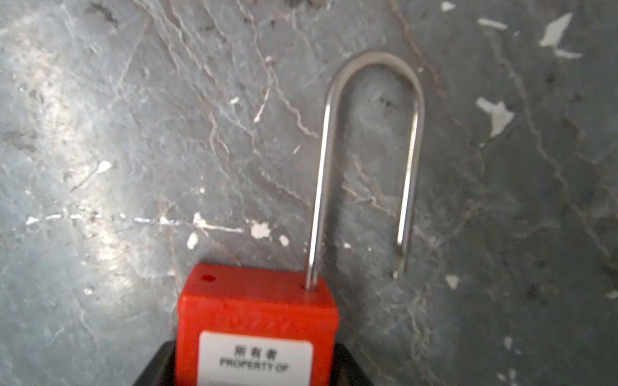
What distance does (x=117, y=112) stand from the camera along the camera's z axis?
77 mm

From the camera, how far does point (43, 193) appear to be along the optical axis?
7.8cm

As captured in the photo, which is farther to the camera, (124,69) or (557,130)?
(557,130)

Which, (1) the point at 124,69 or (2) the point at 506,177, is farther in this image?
(2) the point at 506,177

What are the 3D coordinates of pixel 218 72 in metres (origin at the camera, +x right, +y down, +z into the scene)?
(-0.025, -0.031, 0.080)

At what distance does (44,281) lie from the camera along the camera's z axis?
0.270 ft

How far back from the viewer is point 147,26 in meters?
0.075

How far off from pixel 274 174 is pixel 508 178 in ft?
0.219

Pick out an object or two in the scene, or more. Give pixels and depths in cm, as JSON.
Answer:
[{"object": "loose shackle", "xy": [374, 58], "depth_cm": 8.7}, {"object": "grey slab", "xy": [24, 120], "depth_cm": 7.4}, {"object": "red padlock", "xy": [256, 382], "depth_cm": 7.7}]

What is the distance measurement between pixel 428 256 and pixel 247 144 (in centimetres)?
6.2

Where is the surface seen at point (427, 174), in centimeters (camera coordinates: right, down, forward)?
(3.2, -0.5, 9.6)

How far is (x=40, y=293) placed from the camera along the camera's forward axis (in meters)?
0.083

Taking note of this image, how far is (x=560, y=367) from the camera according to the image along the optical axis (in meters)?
0.115

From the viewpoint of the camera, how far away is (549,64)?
96 mm

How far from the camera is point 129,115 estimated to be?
0.078 m

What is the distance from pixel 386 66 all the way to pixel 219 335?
0.078 meters

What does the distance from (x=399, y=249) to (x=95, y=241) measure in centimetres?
8.9
